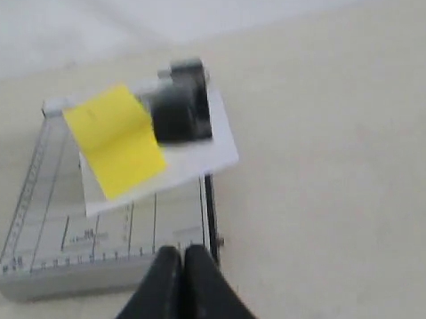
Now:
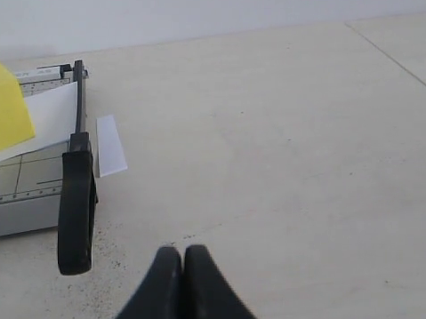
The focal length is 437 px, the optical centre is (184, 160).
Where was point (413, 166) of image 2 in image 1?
out of view
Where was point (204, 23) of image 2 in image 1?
[340, 3]
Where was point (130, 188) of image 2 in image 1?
[267, 229]
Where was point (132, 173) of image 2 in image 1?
[267, 208]
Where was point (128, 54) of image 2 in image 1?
[251, 46]
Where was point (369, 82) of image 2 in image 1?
out of view
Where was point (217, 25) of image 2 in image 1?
[355, 4]
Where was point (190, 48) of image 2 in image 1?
[323, 35]
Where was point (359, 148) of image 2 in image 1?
out of view
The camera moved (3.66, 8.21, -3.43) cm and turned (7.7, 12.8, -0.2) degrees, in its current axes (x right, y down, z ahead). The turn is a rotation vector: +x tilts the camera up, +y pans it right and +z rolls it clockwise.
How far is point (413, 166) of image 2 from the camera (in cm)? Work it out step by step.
In image 1: out of view, so can't triangulate
Depth by eye ≈ 40.1 cm
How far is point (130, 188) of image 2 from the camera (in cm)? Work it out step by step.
In image 1: (267, 229)
Lens distortion: small
Without the rotation = (267, 229) rotated by (-7.7, -12.8, 0.2) degrees = (169, 289)
Shift in y = 289 - 188 = 101 px
Pixels from centre = 289 - 160 = 129 px
Depth = (focal length · move down - pixels from centre · move ahead) / shift = (437 · 8.21 - 129 · (-3.43)) / 101 = (3587.77 - (-442.47)) / 101 = 4030.24 / 101 = 39.9 cm
